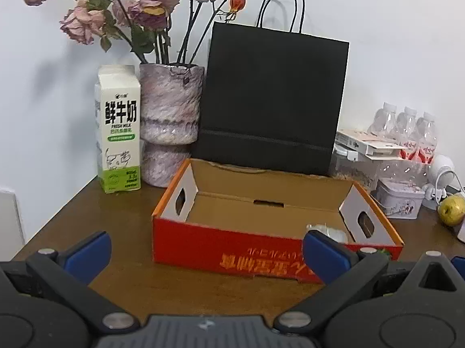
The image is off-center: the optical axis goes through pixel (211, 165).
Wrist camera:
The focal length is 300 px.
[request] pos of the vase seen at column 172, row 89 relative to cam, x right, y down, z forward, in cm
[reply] (-6.2, -12.2, 52.0)
